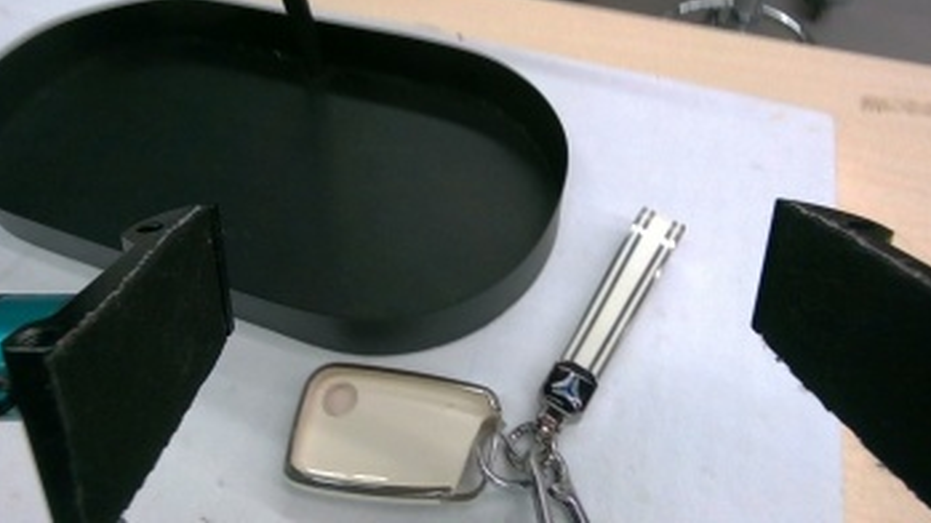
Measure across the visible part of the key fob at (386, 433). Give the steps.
True span ~ 5.9 cm
Opposite edges: (298, 419), (477, 449)
Span in pixels = sqrt((477 - 298)**2 + (449 - 419)**2) = 181 px
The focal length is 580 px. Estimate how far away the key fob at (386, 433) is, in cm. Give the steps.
Distance = focal length * true span / span in pixels = 580 * 5.9 / 181 = 18.9 cm
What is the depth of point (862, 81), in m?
0.332
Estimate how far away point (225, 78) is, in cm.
32.5
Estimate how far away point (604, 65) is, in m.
0.350
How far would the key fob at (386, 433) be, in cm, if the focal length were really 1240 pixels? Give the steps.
Distance = focal length * true span / span in pixels = 1240 * 5.9 / 181 = 40.4 cm
